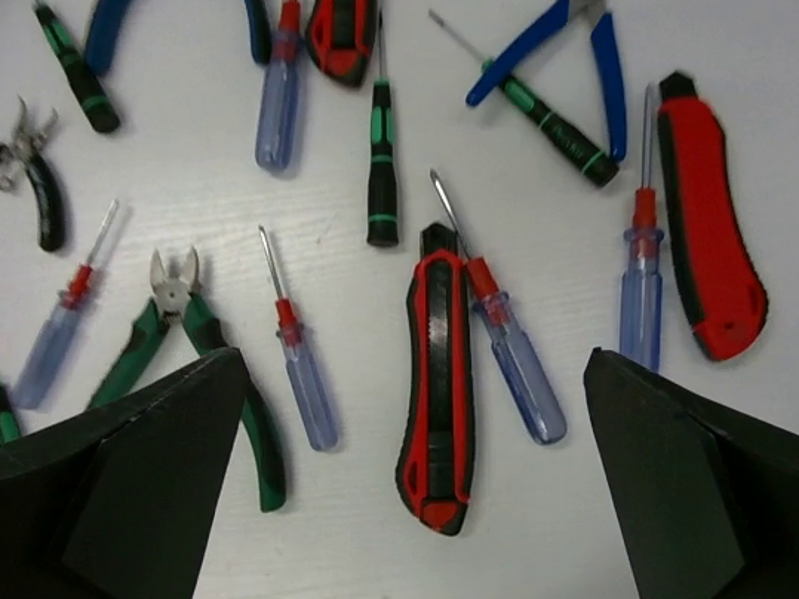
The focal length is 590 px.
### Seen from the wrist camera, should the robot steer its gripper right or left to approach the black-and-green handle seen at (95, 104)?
left

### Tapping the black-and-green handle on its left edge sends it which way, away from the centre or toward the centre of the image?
toward the centre

